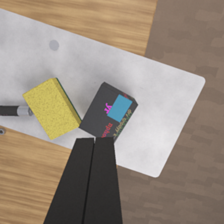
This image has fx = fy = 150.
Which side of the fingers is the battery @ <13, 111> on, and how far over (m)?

Approximately 0.171 meters left.

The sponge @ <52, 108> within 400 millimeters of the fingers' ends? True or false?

True.

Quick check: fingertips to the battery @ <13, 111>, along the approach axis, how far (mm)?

About 169 millimeters, forward only.

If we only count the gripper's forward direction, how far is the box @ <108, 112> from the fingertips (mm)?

Close to 121 millimeters.

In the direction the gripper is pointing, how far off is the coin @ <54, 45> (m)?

Roughly 0.187 meters.

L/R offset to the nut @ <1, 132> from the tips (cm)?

Roughly 22.0 centimeters left for the nut @ <1, 132>.

